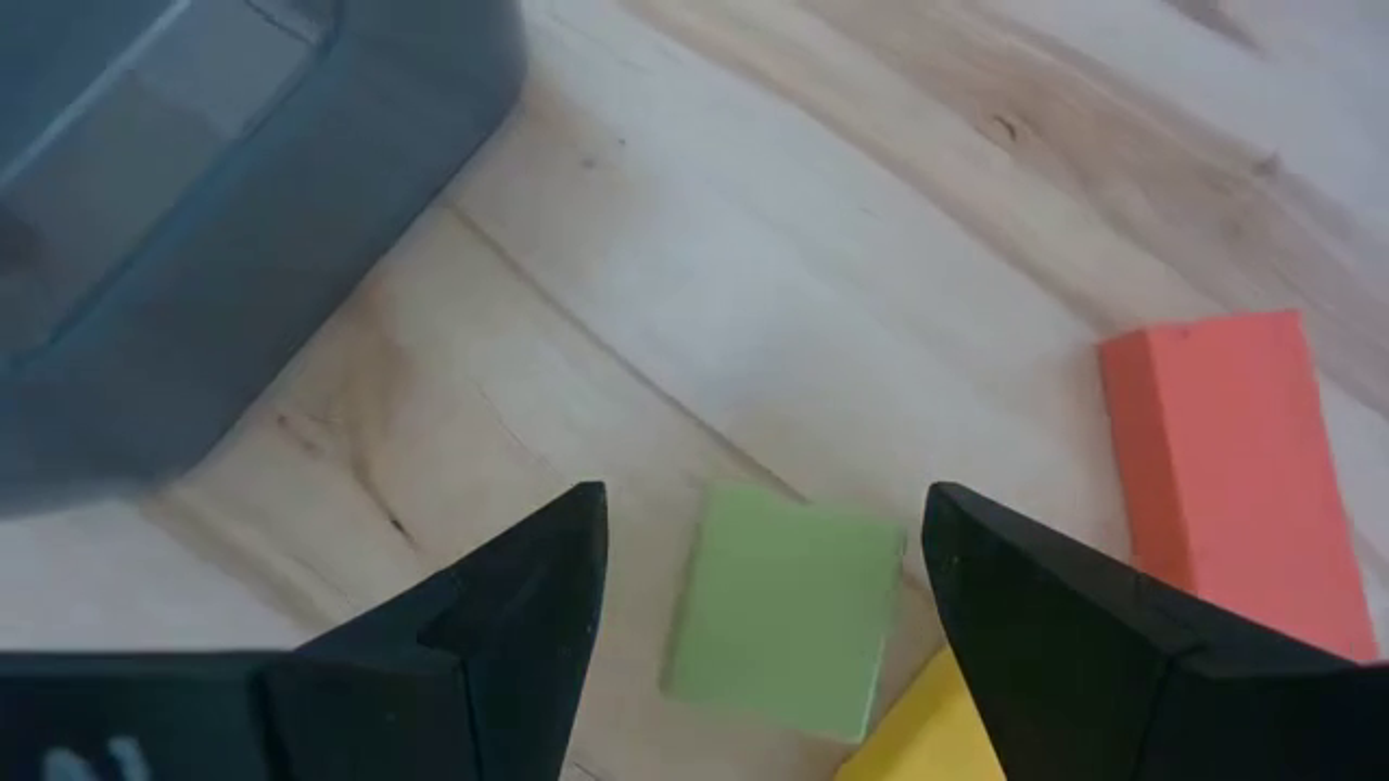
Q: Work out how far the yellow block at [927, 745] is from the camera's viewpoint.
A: around 0.112 m
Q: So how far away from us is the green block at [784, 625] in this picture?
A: around 0.122 m
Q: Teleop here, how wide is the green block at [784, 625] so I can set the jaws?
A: around 0.036 m
